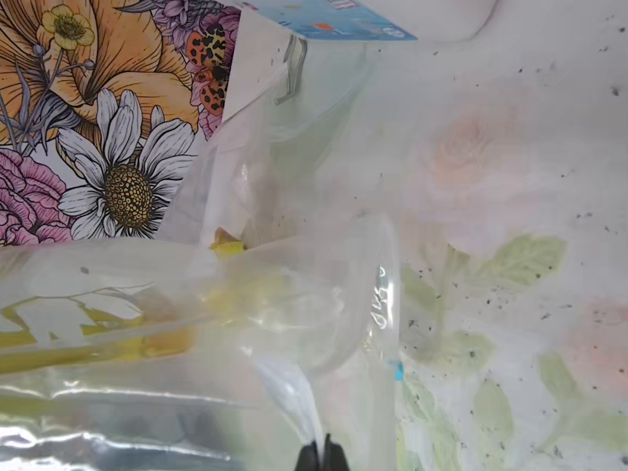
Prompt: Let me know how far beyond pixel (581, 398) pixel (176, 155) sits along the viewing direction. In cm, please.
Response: About 50.9 cm.

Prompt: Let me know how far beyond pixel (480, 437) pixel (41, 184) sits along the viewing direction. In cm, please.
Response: About 37.0 cm.

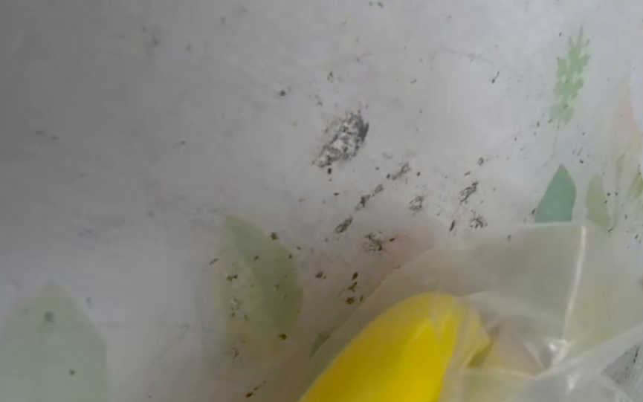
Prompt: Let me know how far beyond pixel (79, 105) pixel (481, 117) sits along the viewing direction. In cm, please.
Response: About 5.5 cm.

